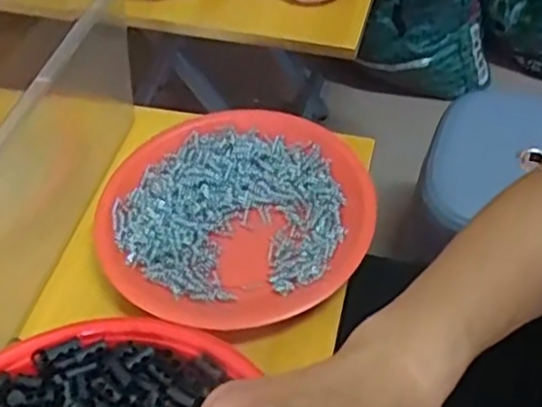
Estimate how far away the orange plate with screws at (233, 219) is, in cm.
48.7
